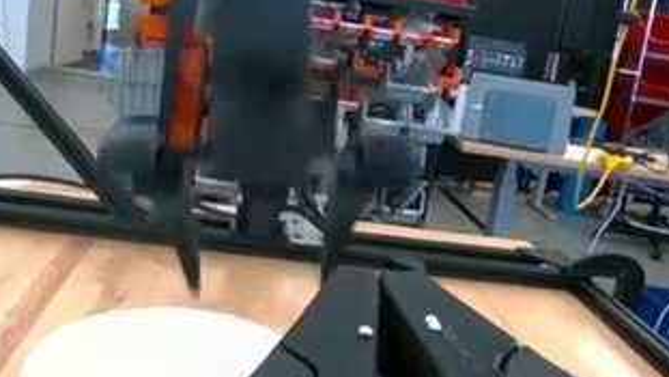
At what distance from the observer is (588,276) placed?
2.681 ft

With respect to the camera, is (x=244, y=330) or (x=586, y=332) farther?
(x=586, y=332)

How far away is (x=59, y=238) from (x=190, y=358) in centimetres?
28.7

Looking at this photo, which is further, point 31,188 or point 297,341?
point 31,188

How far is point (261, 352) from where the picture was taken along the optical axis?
531 millimetres

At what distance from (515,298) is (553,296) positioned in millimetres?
56

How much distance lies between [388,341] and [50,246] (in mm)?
685

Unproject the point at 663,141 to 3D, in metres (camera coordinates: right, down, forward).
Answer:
(1.312, -0.191, 2.815)

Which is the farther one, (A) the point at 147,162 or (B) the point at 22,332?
(B) the point at 22,332

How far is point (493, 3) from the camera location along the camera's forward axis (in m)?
4.386

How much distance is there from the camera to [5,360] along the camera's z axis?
0.481 metres

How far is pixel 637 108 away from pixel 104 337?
11.649ft

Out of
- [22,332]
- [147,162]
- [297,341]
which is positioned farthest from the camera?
[22,332]

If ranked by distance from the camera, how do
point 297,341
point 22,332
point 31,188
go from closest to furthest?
point 297,341
point 22,332
point 31,188

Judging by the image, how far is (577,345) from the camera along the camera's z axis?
65.9 cm

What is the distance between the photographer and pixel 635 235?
12.354 ft

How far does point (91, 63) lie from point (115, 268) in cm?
443.3

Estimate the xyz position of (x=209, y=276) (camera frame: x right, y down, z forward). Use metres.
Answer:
(-0.126, 0.088, 0.694)

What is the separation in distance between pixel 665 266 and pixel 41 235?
346.9cm

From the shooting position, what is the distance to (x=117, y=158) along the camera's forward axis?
38.8 cm

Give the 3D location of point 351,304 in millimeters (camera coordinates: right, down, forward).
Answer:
(2, 14, 85)

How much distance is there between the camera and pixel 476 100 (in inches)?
90.60

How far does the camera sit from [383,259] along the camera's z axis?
0.776m
